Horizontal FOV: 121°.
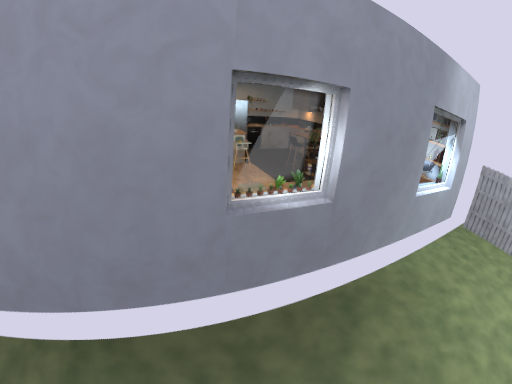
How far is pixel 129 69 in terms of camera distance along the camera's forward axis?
1336mm

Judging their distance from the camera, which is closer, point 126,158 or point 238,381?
point 126,158

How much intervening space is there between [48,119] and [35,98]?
197 mm

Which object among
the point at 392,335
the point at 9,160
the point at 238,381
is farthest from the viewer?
the point at 392,335

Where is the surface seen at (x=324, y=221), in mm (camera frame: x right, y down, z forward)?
(752, 324, 2579)

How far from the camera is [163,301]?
2149mm

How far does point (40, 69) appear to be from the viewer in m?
1.040

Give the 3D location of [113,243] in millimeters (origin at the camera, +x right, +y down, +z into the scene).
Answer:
(-1178, 426, 1737)

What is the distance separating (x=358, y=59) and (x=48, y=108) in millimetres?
2666

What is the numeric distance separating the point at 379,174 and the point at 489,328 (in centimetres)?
315.8

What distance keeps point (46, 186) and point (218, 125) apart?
4.698ft

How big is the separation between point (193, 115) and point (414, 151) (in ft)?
9.600

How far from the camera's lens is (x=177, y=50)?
1.413 meters

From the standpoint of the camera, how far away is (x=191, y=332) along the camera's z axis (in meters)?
2.394

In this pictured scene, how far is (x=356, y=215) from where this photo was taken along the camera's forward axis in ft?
9.121

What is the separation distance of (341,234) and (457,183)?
12.068 ft

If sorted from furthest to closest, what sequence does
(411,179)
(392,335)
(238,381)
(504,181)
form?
(504,181) → (411,179) → (392,335) → (238,381)

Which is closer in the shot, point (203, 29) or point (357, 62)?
point (203, 29)

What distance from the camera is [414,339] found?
222.9 cm

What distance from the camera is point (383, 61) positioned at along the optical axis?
2.101 m

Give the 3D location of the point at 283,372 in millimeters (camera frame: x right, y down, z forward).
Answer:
(282, 1849, 1996)

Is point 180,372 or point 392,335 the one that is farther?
point 392,335

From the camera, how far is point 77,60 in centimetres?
114.9
